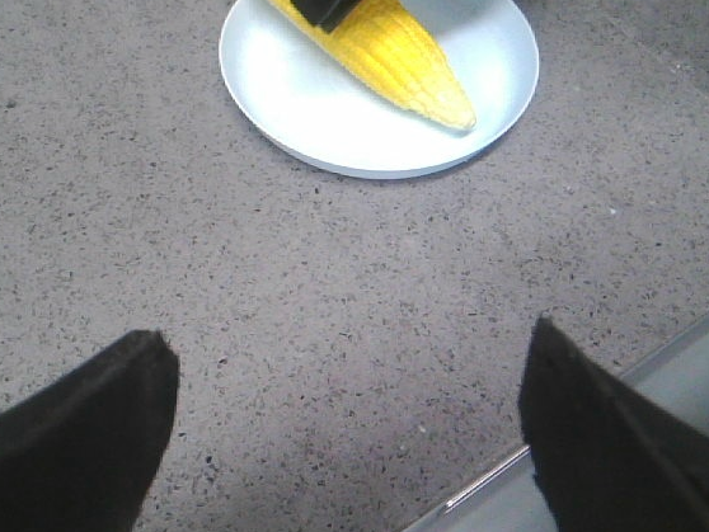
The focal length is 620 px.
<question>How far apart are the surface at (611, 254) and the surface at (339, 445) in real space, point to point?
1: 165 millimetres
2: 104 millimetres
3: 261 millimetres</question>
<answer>1: 165 millimetres</answer>
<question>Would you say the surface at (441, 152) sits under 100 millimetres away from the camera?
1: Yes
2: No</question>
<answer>2: No</answer>
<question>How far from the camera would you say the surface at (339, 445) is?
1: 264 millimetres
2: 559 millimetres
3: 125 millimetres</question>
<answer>1: 264 millimetres</answer>
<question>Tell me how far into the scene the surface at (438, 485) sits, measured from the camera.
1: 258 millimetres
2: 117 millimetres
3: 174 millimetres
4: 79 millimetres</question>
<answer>1: 258 millimetres</answer>
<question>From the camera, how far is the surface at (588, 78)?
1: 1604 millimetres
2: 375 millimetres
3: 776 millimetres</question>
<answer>2: 375 millimetres</answer>
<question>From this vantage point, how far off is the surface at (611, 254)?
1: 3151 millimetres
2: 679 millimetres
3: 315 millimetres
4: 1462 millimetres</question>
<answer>3: 315 millimetres</answer>
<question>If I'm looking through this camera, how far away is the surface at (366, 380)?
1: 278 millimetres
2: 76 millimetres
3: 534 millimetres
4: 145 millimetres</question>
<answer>1: 278 millimetres</answer>
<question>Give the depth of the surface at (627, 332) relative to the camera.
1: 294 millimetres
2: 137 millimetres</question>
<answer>1: 294 millimetres</answer>
